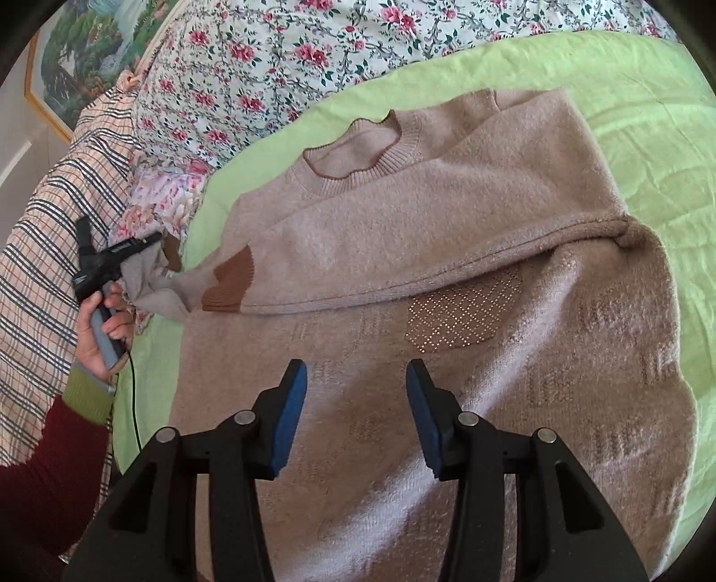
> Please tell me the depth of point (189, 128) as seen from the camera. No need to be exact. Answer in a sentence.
The estimated depth of point (189, 128) from the camera is 18 inches.
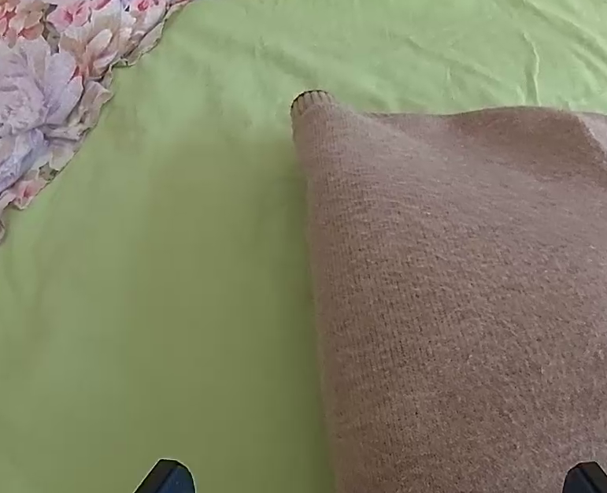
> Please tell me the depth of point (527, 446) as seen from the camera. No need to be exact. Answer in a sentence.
The estimated depth of point (527, 446) from the camera is 5 inches.
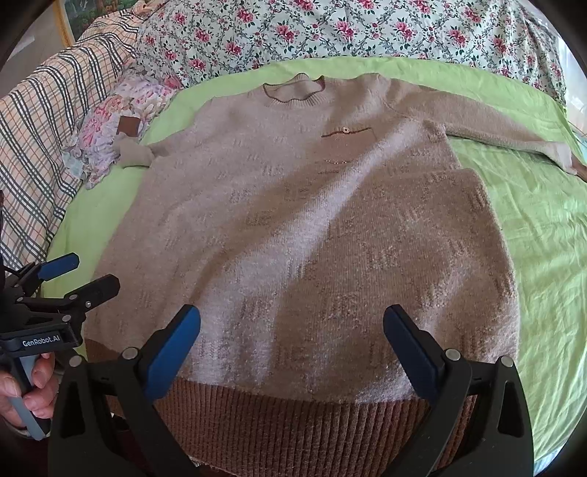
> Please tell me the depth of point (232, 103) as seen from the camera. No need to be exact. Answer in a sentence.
The estimated depth of point (232, 103) from the camera is 15 inches.
